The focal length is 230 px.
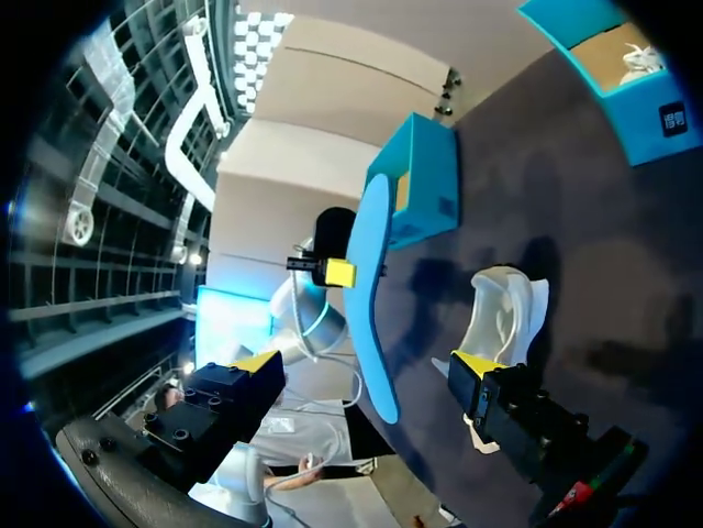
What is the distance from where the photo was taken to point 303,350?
19.07 inches

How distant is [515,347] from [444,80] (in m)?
2.728

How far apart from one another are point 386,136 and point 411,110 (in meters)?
0.410

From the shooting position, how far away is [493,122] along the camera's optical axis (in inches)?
15.64

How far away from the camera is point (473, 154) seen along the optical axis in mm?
466

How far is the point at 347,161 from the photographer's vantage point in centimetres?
189.7

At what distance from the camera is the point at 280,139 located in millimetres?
1713

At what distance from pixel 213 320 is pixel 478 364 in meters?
1.892

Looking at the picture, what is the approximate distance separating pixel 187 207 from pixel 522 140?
6.293 m

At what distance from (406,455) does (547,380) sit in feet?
1.482

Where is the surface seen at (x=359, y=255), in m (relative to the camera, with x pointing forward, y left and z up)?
(0.223, 0.007, 0.014)

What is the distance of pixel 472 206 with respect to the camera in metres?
0.461

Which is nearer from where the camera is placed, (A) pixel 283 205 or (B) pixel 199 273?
(A) pixel 283 205

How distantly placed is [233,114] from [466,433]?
6843 millimetres

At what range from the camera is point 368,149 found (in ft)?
6.821

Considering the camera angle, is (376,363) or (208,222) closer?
(376,363)

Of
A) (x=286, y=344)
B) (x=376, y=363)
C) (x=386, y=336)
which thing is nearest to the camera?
(x=376, y=363)

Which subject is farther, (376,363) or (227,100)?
(227,100)

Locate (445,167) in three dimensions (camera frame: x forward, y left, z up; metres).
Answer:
(0.504, -0.192, 0.251)

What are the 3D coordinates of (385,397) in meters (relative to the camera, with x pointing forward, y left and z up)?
(0.207, -0.018, -0.127)

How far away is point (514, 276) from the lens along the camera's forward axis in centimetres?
25.7

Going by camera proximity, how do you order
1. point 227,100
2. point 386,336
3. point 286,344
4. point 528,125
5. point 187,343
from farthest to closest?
point 187,343 → point 227,100 → point 386,336 → point 286,344 → point 528,125

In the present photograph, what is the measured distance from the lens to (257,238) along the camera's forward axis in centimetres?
176.2
